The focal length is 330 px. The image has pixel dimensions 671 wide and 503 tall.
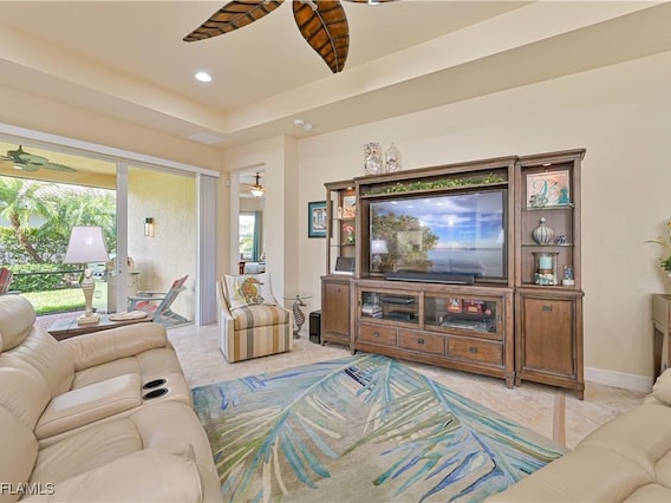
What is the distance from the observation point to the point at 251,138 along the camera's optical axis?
4.98 meters

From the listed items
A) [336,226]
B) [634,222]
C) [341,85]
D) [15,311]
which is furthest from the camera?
[336,226]

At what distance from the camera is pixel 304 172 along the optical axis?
4.91 m

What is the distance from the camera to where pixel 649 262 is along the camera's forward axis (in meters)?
2.69

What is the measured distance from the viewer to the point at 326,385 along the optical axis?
2929 mm

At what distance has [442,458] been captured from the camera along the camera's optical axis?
1883 mm

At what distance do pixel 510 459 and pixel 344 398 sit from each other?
1.23m

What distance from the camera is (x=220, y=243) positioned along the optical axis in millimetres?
5635

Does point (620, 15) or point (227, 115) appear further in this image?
point (227, 115)

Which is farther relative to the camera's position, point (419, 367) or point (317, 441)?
point (419, 367)

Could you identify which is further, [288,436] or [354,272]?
[354,272]

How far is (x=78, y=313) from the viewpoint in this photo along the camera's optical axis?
410 cm

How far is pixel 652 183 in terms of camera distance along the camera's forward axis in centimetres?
267

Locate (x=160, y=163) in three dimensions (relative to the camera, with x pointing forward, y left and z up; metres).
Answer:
(4.76, 2.43, 1.22)

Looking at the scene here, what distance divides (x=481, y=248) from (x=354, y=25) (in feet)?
7.55

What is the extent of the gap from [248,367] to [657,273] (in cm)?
378

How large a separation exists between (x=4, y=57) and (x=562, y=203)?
500 centimetres

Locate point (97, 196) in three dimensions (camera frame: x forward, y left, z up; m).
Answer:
(4.37, 3.00, 0.69)

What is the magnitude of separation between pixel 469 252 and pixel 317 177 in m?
2.43

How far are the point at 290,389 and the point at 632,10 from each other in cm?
375

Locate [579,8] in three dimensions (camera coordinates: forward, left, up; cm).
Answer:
(233, -176, 175)

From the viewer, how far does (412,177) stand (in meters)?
3.55

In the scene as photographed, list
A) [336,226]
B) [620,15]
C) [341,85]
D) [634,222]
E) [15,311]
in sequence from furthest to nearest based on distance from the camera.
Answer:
[336,226] → [341,85] → [634,222] → [620,15] → [15,311]
